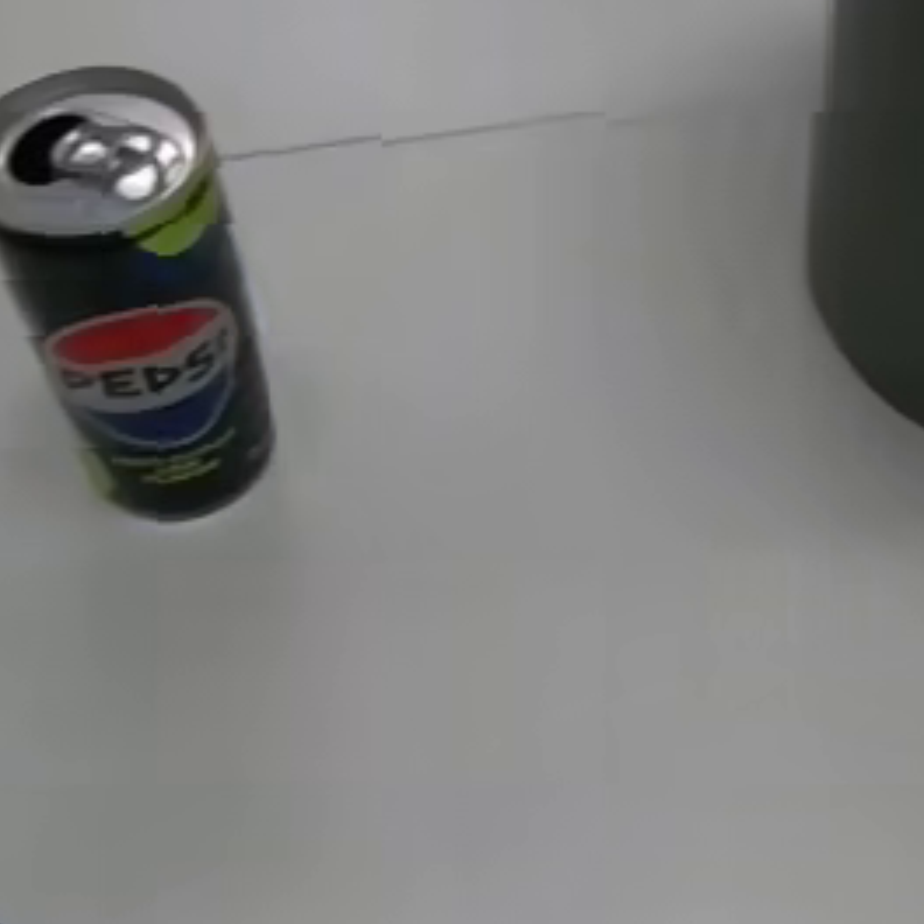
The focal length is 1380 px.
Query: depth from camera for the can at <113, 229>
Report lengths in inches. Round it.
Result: 11
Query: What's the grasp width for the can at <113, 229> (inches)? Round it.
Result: 2
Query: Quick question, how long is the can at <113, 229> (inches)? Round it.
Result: 4
